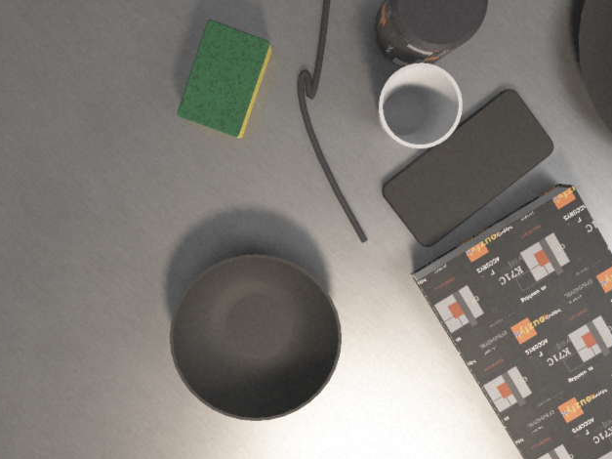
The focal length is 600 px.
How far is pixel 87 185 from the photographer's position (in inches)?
22.61

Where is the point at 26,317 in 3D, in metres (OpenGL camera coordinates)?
(-0.271, -0.086, -0.590)

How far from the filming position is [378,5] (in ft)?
1.825

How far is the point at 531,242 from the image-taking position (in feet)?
1.808

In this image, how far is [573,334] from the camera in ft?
1.845

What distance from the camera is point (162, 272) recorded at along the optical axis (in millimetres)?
585

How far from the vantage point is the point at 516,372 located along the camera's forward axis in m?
0.566

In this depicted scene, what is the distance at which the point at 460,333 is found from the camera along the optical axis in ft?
1.841

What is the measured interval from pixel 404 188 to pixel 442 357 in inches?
6.87

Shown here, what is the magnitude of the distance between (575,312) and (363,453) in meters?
0.250

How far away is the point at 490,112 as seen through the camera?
561mm

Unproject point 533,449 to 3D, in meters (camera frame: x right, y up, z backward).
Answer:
(0.219, -0.212, -0.576)

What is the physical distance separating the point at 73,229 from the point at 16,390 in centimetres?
17.2

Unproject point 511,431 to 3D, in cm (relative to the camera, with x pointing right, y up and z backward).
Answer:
(19.7, -19.3, -57.4)

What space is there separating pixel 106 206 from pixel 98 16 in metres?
0.175

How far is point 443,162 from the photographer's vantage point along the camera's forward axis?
1.859 feet
